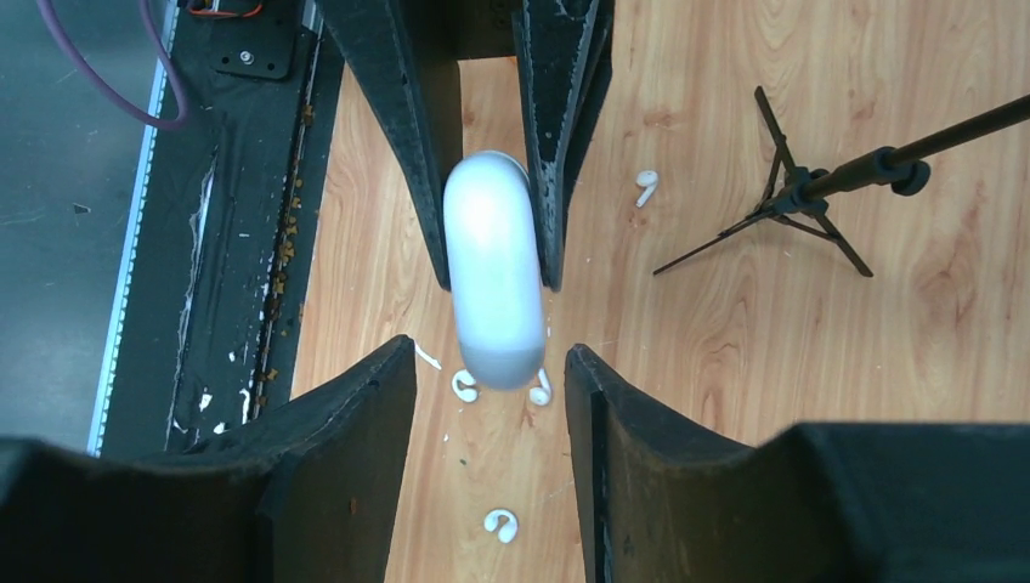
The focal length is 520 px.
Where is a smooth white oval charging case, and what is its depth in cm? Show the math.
Location: (487, 211)
Opposite edges: (480, 151), (508, 389)
Span in the image = √((508 − 480)² + (389 − 151)²) = 240 px
Actual span ≈ 6.3 cm
Depth = focal length × actual span ÷ span in the image = 520 × 6.3 ÷ 240 = 13.7 cm
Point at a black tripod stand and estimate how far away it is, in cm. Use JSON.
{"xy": [892, 167], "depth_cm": 29.5}
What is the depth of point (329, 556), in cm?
7.9
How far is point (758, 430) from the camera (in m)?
0.446
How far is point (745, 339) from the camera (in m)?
0.450
